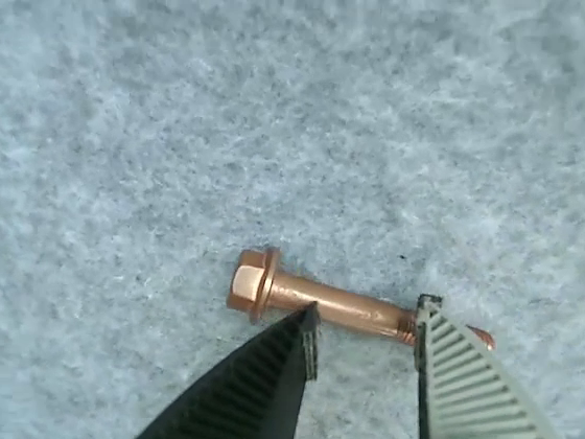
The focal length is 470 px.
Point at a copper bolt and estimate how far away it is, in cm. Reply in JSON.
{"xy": [320, 301], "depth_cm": 10.7}
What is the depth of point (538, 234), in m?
0.09
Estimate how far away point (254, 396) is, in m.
0.10
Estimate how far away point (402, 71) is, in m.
0.08
